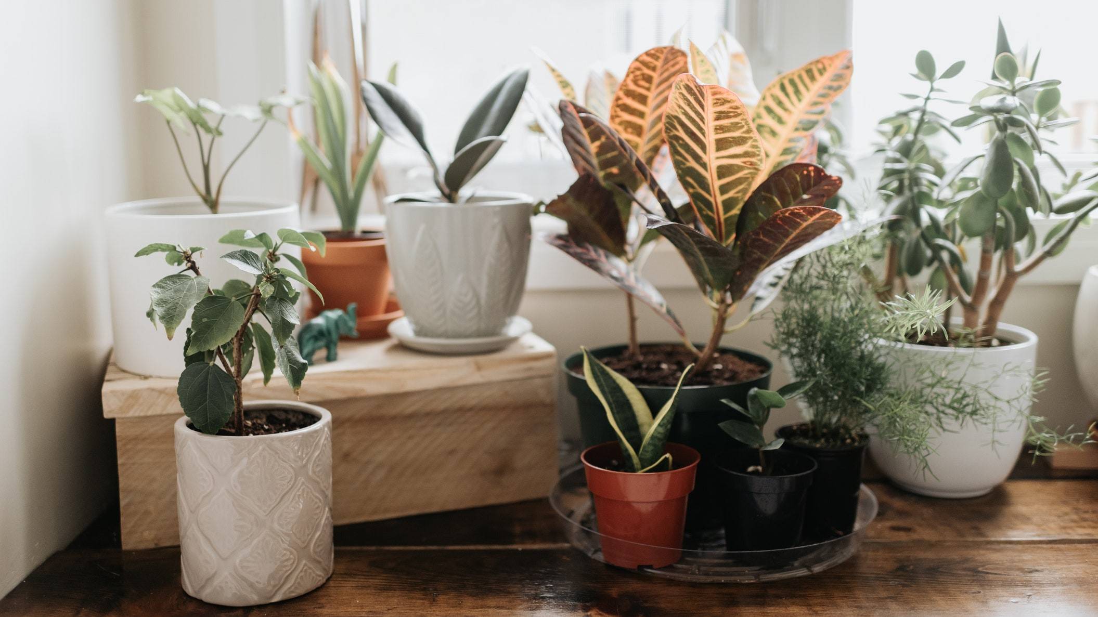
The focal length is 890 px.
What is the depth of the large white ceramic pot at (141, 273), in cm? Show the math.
Edge pixels: (104, 223), (300, 223)
Actual span ≈ 19.4 cm
Apparent span = 300 - 104 = 196 px
Depth = focal length · actual span / apparent span = 890 · 19.4 / 196 = 88.1 cm
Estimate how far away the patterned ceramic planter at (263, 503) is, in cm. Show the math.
Edge pixels: (253, 400), (253, 605)
Actual span ≈ 17.5 cm
Apparent span = 605 - 400 = 205 px
Depth = focal length · actual span / apparent span = 890 · 17.5 / 205 = 76.0 cm
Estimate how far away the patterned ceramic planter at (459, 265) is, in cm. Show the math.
Edge pixels: (387, 252), (530, 252)
Actual span ≈ 15.7 cm
Apparent span = 530 - 387 = 143 px
Depth = focal length · actual span / apparent span = 890 · 15.7 / 143 = 97.7 cm
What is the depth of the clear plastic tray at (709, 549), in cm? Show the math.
Edge pixels: (550, 493), (875, 518)
Actual span ≈ 30.6 cm
Apparent span = √((875 - 550)² + (518 - 493)²) = 326 px
Depth = focal length · actual span / apparent span = 890 · 30.6 / 326 = 83.5 cm
